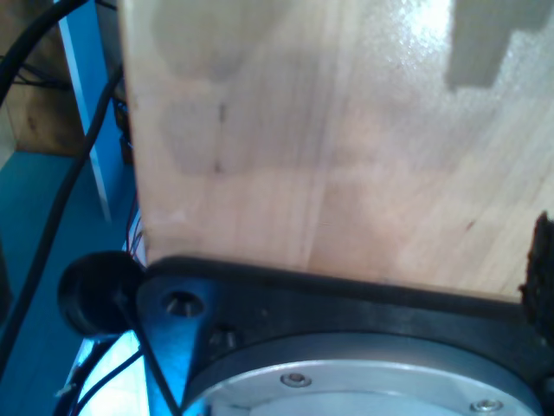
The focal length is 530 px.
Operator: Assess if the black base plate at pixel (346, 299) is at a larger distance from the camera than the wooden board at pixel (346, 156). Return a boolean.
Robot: true
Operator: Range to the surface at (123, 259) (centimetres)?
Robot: I'd say 14.4 cm.
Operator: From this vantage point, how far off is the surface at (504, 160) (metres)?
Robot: 0.102 m from the camera.
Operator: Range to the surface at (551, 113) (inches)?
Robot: Maybe 3.7 in.
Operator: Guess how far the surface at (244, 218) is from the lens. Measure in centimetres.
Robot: 11.9 cm from the camera.
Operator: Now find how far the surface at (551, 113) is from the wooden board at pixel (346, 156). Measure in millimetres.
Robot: They're about 37 mm apart.
